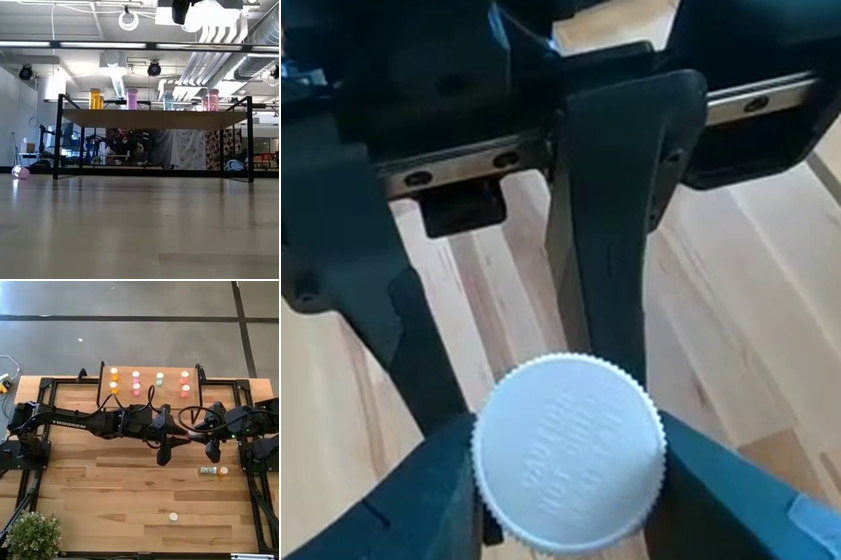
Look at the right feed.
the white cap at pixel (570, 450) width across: 25 millimetres.
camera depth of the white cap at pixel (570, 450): 88 millimetres.
